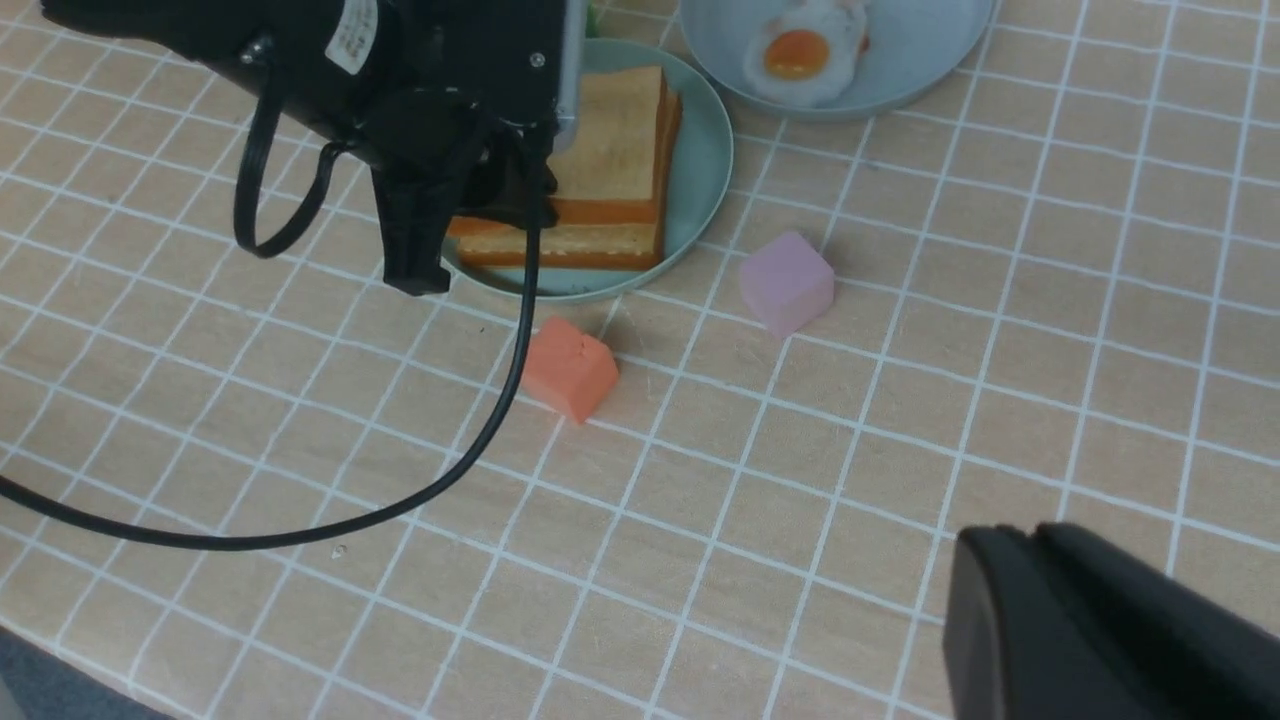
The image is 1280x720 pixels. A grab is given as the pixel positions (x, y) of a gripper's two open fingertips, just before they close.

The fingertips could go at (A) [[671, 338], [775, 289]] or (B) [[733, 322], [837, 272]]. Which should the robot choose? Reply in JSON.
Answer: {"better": "B", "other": "finger_hits_object"}

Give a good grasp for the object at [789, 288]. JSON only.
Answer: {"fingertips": [[738, 253], [865, 309]]}

